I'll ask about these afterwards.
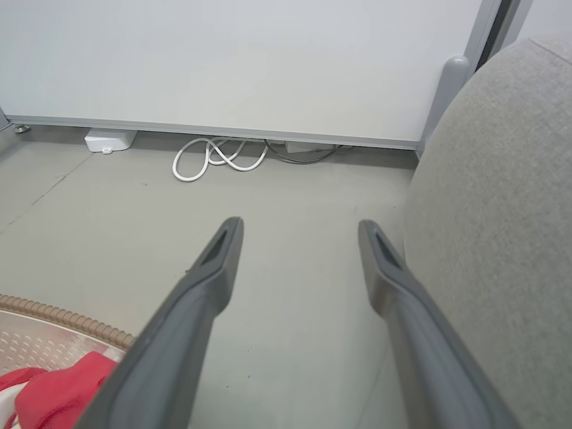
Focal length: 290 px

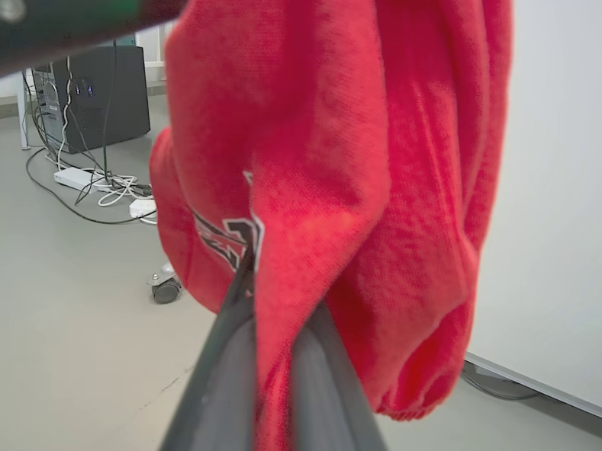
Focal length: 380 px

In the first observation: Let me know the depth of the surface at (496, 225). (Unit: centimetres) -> Approximately 15.6 centimetres.
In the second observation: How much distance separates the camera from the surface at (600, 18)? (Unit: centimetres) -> Approximately 44.9 centimetres.
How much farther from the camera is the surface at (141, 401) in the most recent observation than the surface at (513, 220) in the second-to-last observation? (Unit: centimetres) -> 47.7 centimetres.
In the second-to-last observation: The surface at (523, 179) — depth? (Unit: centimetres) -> Approximately 14.4 centimetres.
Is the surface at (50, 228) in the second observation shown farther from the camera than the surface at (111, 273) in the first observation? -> Yes.
